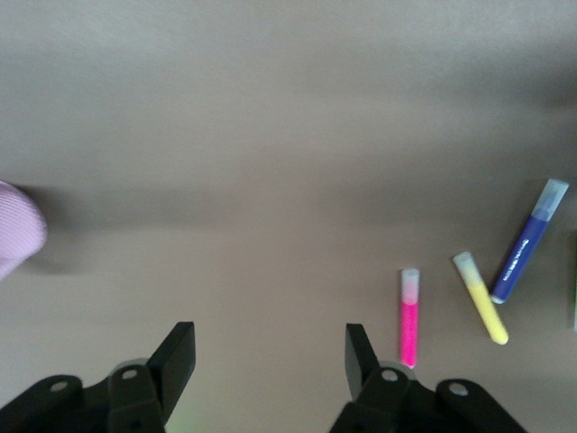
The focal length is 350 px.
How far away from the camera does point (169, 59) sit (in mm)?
255

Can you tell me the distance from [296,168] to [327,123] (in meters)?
0.045

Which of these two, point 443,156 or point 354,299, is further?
point 354,299

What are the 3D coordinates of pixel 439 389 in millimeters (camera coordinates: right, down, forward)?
(45, 51, 104)

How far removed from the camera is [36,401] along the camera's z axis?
96mm

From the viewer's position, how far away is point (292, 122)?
0.911 ft

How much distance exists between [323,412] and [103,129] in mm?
408

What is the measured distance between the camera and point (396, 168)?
298 millimetres

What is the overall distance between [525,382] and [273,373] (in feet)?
1.020

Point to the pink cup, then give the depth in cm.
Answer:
(13, 226), 28.2 cm

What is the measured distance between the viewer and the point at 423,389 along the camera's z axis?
0.381ft

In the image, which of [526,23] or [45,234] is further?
[45,234]

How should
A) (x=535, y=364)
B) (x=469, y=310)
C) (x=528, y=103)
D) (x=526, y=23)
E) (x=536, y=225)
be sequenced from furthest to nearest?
(x=535, y=364)
(x=469, y=310)
(x=536, y=225)
(x=528, y=103)
(x=526, y=23)

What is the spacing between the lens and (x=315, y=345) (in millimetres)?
391

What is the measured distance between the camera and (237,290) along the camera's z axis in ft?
1.157

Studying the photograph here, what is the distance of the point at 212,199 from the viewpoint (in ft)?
1.006

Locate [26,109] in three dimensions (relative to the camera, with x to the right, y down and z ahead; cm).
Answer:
(-20.5, -8.6, 26.8)

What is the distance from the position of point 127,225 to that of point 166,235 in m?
0.035
